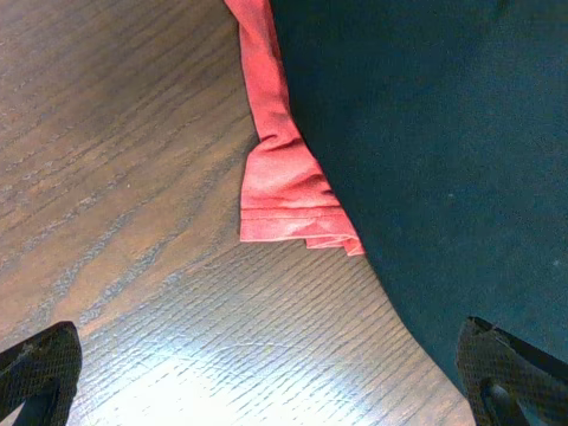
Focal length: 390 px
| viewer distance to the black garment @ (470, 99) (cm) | 23.9 |
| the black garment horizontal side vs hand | right |
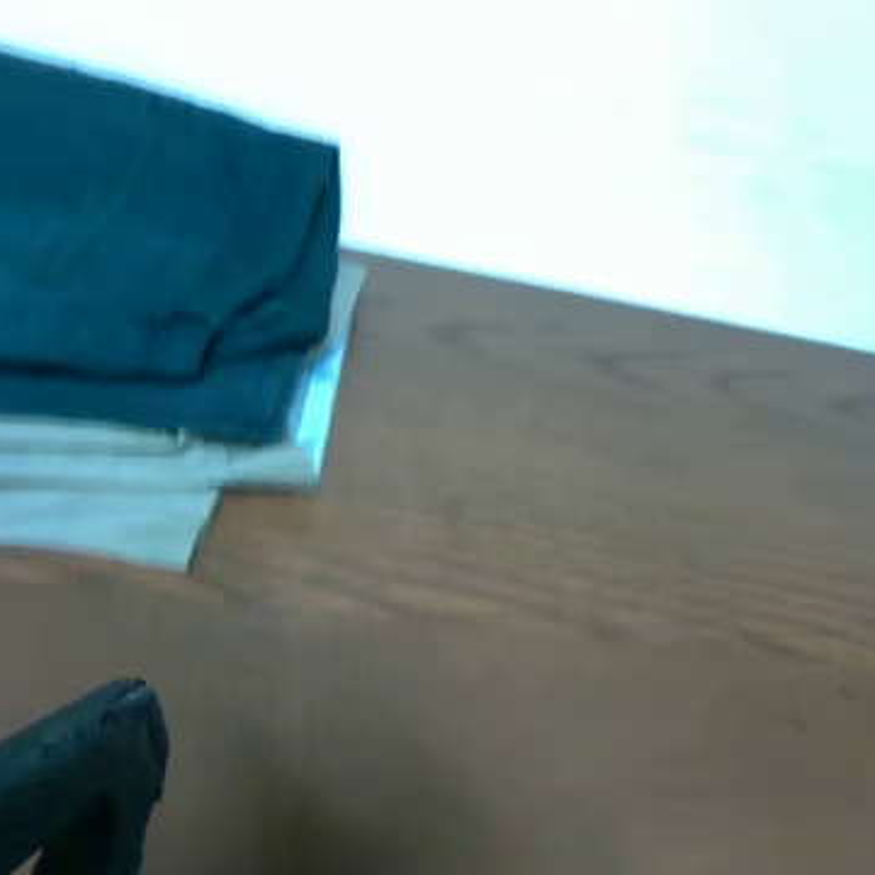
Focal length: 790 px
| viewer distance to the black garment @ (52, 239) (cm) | 38.7 |
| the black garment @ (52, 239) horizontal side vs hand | left |
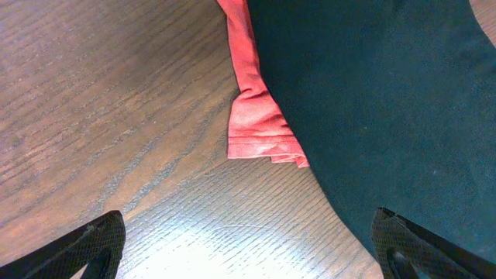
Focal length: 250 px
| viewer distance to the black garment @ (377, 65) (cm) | 23.9 |
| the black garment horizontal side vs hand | right |
